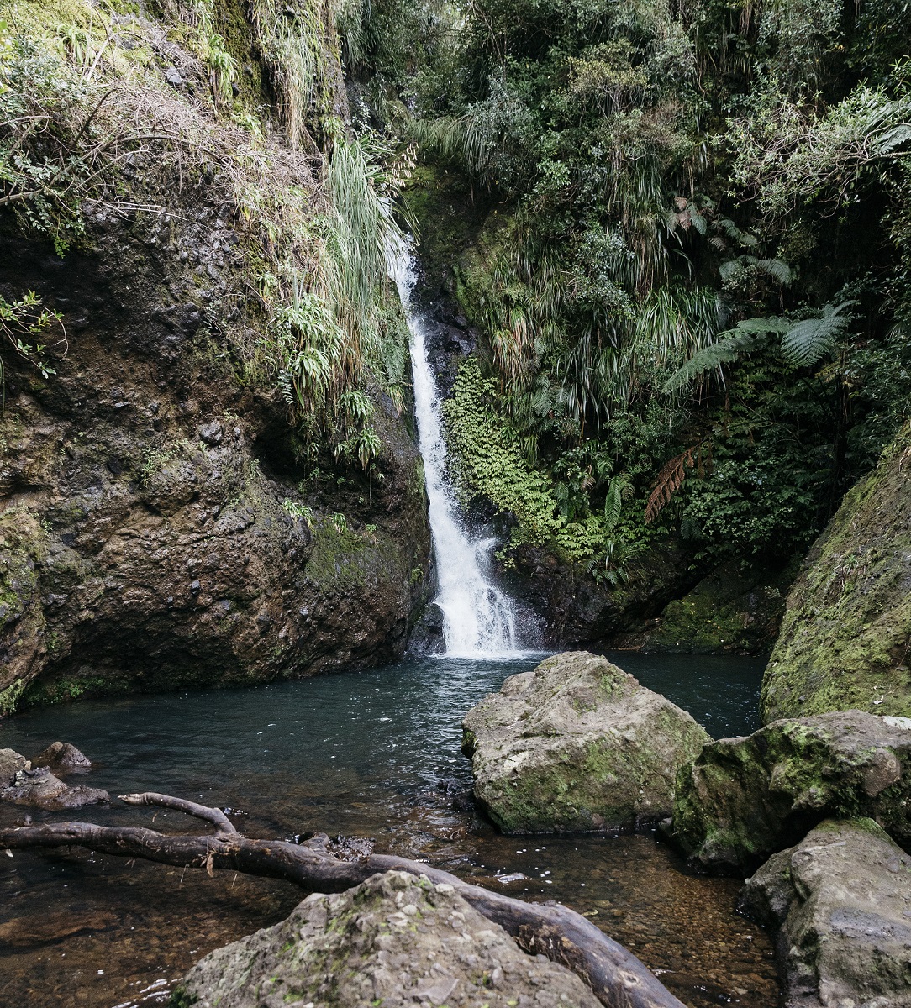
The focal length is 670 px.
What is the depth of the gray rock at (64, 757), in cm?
439.5
